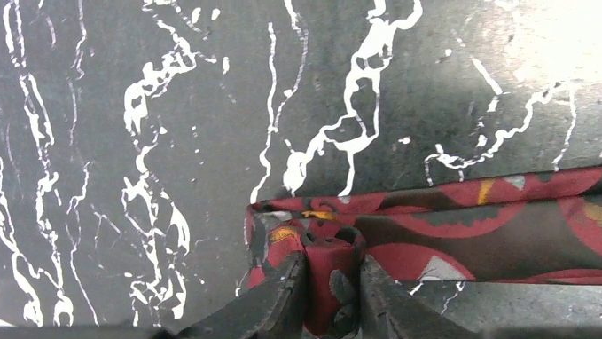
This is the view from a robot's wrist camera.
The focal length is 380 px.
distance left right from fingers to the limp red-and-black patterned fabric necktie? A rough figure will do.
right: 10 cm

